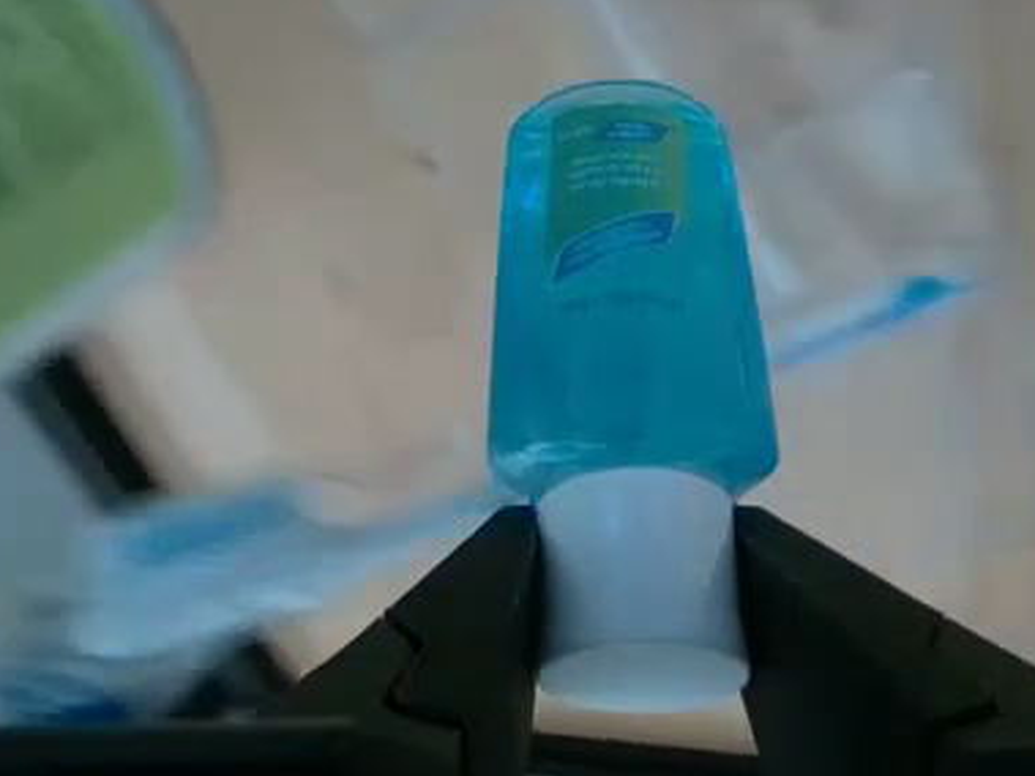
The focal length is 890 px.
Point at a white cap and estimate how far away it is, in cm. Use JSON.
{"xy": [640, 638], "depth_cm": 8.7}
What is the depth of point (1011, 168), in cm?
19.6
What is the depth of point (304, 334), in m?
0.286
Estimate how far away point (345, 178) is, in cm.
24.4
